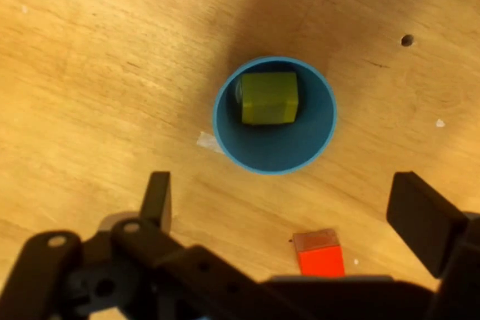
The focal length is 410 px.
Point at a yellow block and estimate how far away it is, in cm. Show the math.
Position in the image: (270, 98)
Edge pixels: (237, 99), (298, 97)
Span in the image = sqrt((298 - 237)^2 + (99 - 97)^2) = 61 px
Physical span: about 4.7 cm
Distance = focal length * physical span / span in the image = 410 * 4.7 / 61 = 31.6 cm
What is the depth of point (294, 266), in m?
0.41
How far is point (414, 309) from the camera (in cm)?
8.6
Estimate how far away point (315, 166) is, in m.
0.37
